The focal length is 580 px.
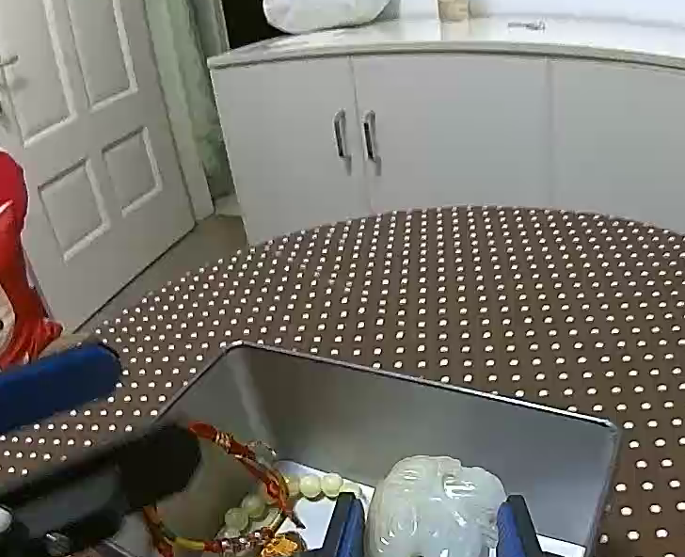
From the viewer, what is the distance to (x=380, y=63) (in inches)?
39.24

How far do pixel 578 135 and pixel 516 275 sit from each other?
0.602 metres

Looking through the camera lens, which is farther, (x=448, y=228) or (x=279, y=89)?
(x=279, y=89)

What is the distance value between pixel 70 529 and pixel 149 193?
87.05 inches

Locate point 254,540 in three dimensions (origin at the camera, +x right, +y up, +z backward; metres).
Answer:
(-0.035, -0.095, -0.197)

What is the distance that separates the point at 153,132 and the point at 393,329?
6.816 ft

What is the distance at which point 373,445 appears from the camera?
0.203 meters

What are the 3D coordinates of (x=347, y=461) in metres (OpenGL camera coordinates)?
(0.001, -0.070, -0.217)

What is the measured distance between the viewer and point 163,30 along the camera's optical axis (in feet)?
6.813

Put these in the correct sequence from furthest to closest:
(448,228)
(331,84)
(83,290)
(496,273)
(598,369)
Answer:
(83,290) > (331,84) > (448,228) > (496,273) > (598,369)

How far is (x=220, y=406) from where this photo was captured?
209 millimetres

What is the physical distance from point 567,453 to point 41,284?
1895 mm

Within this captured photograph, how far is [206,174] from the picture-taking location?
7.994 feet

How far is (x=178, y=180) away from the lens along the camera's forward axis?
229.8 centimetres

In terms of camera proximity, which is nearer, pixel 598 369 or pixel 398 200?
pixel 598 369

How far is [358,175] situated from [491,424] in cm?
100.9

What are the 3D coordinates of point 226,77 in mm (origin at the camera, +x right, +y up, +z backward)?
(-265, 448, -1224)

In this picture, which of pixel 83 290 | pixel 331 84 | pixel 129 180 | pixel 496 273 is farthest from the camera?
pixel 129 180

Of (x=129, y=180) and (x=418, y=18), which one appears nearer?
(x=418, y=18)

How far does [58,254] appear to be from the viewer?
5.867 ft

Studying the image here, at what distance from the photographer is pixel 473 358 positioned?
28.6 centimetres

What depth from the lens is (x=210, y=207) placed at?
2460 millimetres

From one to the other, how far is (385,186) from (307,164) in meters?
0.192
